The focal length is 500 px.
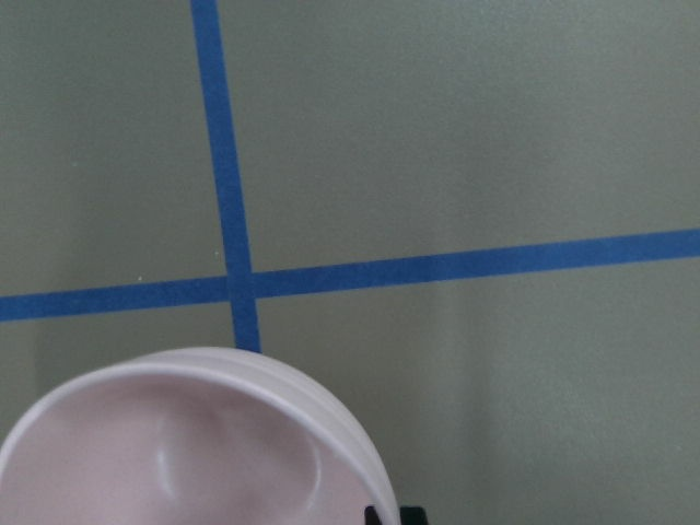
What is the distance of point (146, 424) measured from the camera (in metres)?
0.178

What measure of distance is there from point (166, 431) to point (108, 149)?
109mm

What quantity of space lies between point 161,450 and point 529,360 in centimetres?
14.0

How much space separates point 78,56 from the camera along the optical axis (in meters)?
0.194

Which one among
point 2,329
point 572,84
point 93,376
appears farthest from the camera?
point 2,329

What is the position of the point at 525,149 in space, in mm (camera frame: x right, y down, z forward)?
(64, -41, 184)

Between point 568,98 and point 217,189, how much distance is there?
0.134m

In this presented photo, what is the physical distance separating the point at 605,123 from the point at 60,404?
0.679 feet

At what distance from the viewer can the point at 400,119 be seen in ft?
0.611

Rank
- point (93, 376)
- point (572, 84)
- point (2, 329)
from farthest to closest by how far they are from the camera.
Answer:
point (2, 329) > point (572, 84) > point (93, 376)

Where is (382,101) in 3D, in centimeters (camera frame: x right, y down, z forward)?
(1.2, -5.9, 18.6)

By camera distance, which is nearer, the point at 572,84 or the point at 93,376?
the point at 93,376

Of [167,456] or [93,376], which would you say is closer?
[93,376]

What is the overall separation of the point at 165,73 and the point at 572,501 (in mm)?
223

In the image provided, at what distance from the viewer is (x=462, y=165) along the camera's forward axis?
0.609ft

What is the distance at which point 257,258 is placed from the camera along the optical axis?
19.3cm

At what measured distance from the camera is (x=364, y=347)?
0.192m

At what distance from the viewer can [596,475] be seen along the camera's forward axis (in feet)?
0.616

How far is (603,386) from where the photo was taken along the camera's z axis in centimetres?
18.6

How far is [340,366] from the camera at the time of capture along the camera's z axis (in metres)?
0.193

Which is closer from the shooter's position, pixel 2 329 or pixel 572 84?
pixel 572 84

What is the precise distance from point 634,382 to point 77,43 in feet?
0.808

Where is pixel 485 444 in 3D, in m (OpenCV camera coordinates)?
(0.051, 0.069, 0.191)
